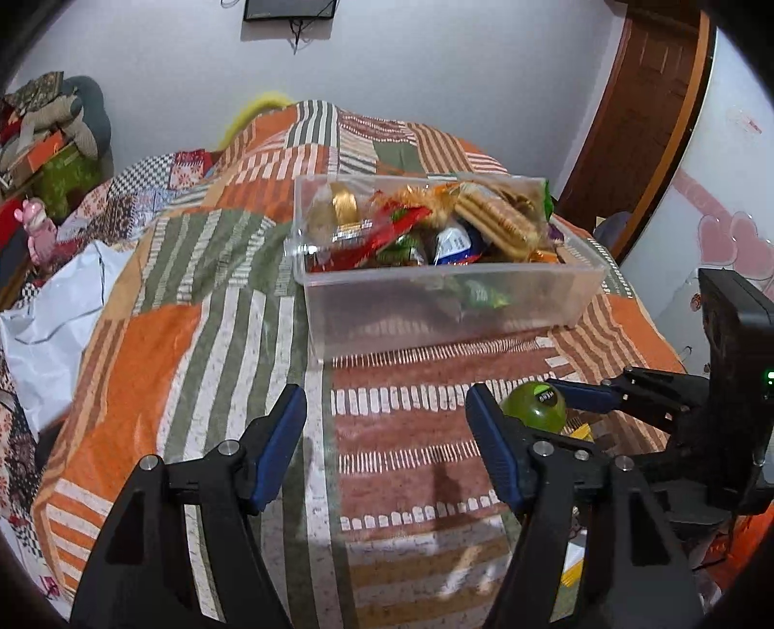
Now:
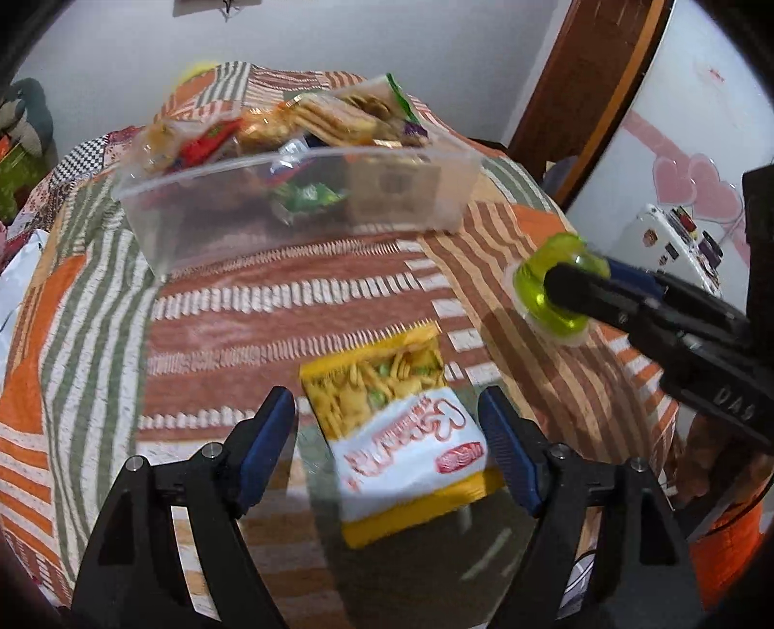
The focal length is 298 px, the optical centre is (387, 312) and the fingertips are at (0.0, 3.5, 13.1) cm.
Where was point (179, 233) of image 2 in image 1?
[348, 320]
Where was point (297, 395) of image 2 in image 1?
[479, 494]
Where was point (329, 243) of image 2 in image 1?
[492, 341]
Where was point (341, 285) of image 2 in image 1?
[506, 384]
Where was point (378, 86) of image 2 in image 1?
[530, 186]
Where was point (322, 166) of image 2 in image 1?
[502, 277]
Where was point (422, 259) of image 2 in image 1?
[555, 355]
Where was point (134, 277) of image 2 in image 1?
[277, 351]
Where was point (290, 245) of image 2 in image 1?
[457, 341]
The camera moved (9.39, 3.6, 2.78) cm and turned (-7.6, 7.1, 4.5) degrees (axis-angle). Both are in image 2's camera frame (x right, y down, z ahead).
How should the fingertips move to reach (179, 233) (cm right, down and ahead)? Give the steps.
Match in image 1: (348, 320)
Lens distortion: too large to triangulate
Depth by eye: about 14.9 cm
Right of the camera: about -13.1 cm
Down from the camera: about -5.0 cm
From the fingertips = (right, down, depth) - fingertips = (-13.1, -5.0, 14.9) - (0.0, 3.5, 13.1) = (-13.1, -8.5, 1.8) cm
Is that point where the fingertips would close? no
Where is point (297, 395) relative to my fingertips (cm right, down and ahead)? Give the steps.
Match in image 1: (479, 494)
Lens distortion: too large to triangulate
Depth by eye: about 13.4 cm
Right of the camera: about -4.3 cm
Down from the camera: about 3.9 cm
From the fingertips = (right, down, depth) - fingertips = (-4.3, 3.9, 13.4) - (0.0, 3.5, 13.1) = (-4.3, 0.4, 0.3) cm
Is that point where the fingertips would close? maybe
